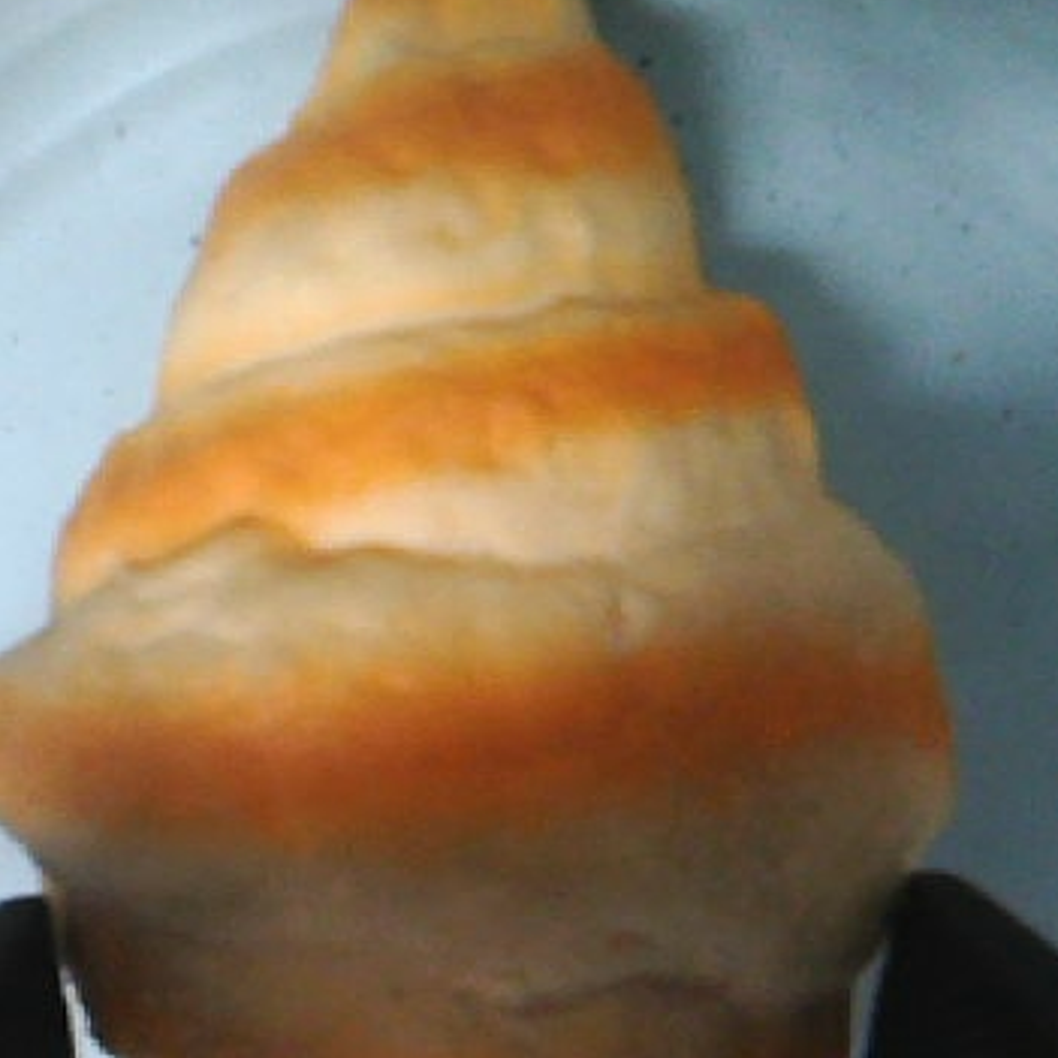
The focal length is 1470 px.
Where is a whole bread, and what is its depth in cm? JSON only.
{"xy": [465, 749], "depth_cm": 10.5}
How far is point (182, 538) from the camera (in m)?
0.113
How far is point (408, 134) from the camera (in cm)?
12.0
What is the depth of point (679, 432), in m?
0.114
